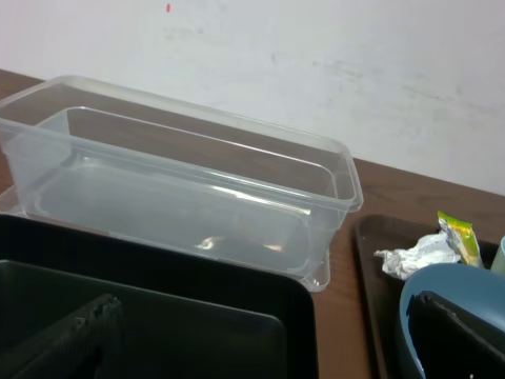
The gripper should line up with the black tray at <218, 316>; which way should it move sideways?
Left.
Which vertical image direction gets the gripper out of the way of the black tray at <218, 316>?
Up.
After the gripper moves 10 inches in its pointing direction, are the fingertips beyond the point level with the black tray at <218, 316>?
Yes.
